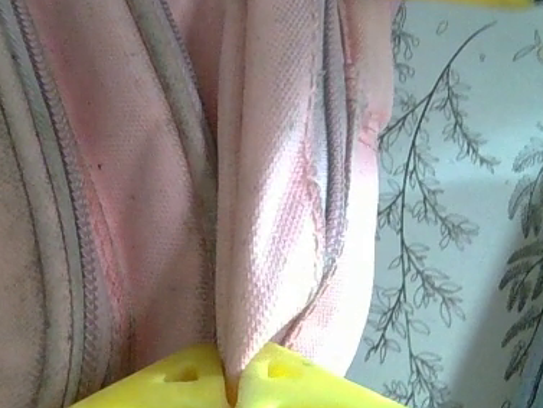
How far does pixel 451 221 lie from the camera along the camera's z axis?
0.20 metres

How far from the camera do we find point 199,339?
94mm

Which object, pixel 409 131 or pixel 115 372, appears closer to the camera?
pixel 115 372

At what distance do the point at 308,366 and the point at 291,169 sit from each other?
3.0cm

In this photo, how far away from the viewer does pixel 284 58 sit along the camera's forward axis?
9.2cm

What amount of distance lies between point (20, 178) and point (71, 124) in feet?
0.04

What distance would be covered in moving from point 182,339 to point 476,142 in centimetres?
15.6

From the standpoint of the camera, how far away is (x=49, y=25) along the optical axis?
105 mm

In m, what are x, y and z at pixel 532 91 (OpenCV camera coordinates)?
(0.100, -0.043, 0.221)

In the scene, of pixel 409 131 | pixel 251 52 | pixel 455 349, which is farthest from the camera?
pixel 409 131

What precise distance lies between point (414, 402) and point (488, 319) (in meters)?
0.04

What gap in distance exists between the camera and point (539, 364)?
0.18 metres

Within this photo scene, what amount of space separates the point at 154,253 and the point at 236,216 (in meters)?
0.02

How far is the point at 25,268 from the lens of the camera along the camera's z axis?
0.314 feet

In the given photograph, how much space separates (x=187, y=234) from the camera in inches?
3.79

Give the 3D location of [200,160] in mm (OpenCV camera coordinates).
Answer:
(-12, -8, 98)

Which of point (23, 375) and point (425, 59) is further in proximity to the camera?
point (425, 59)

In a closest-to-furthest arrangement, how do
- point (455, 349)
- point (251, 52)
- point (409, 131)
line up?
point (251, 52) → point (455, 349) → point (409, 131)

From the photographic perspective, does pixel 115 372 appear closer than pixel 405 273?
Yes

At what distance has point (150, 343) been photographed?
0.318 feet

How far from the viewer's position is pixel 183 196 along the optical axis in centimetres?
9.7

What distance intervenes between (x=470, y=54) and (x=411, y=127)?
4.1cm

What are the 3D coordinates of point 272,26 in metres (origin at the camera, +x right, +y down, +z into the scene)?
(0.000, -0.030, 0.093)
